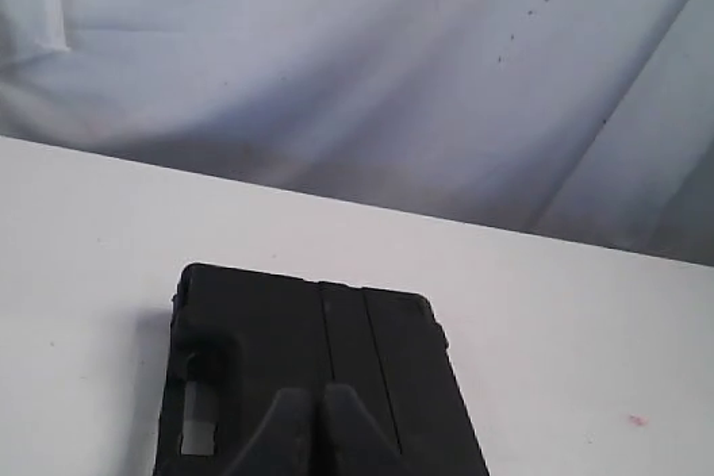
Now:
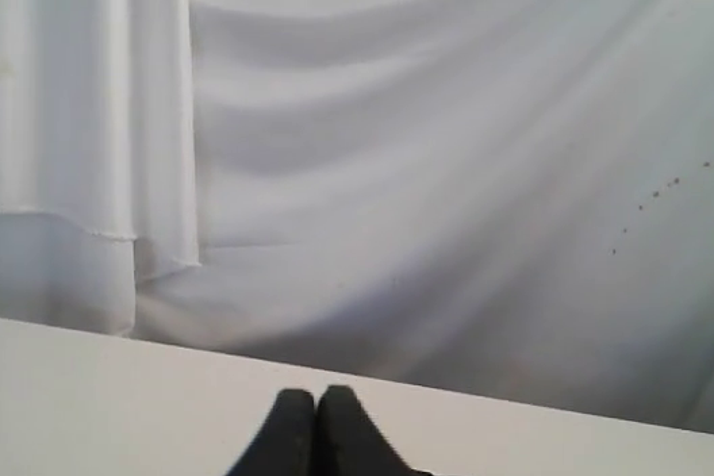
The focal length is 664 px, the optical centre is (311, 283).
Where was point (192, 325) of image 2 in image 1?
[64, 119]
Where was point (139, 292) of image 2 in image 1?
[0, 79]
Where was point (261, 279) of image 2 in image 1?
[138, 71]
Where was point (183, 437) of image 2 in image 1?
[57, 242]
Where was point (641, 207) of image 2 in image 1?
[529, 16]
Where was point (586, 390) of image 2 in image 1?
[455, 197]
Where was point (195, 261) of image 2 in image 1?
[62, 45]
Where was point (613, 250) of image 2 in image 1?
[497, 60]
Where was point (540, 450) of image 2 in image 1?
[405, 256]
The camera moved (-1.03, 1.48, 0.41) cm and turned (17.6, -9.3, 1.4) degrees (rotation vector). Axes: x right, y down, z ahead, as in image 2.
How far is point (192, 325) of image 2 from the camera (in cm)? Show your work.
In image 1: (64, 119)
Lens distortion: small
With the camera's turn undone = (64, 119) rotated by (-17.6, 9.3, -1.4) degrees = (185, 334)
Disparity in y = 334 - 325 = 9 px, too small to triangulate
Depth by eye ~ 99.9 cm
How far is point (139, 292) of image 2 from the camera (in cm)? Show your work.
In image 1: (0, 79)
Lens distortion: small
With the camera's turn undone = (0, 79) rotated by (-17.6, 9.3, -1.4) degrees = (131, 300)
Disparity in x = 131 - 139 = -8 px, too small to triangulate
Depth by eye ~ 98.8 cm
